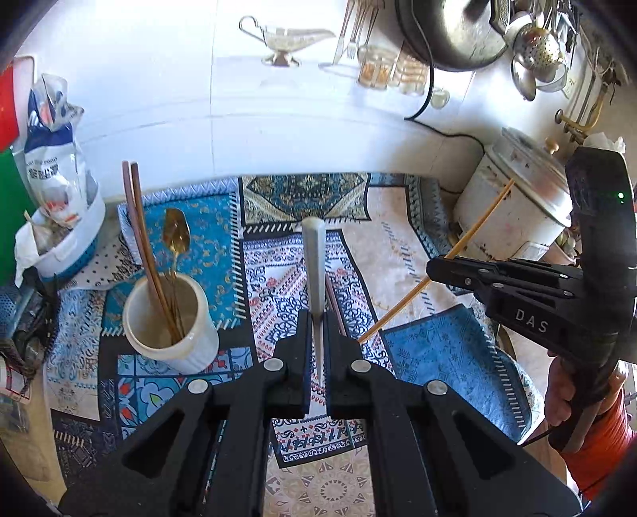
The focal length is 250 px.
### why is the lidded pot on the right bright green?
It isn't green, the lidded pot is white.

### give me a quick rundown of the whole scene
A kitchen counter with a patchwork-patterned cloth, seen from above, with black gripper jaws coming in from the bottom. A white cup holding chopsticks and a spoon is on the left, and a white lidded pot is at the upper right. On the right, a hand is near another black gripper labelled ARX, which has a wooden stick at its tip.

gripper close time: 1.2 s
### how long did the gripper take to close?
The gripper took 1.2 s to close.

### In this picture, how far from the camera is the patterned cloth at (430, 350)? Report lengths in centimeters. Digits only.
31.5

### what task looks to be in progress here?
It looks like chopsticks and utensils are being moved into or out of the white cup.

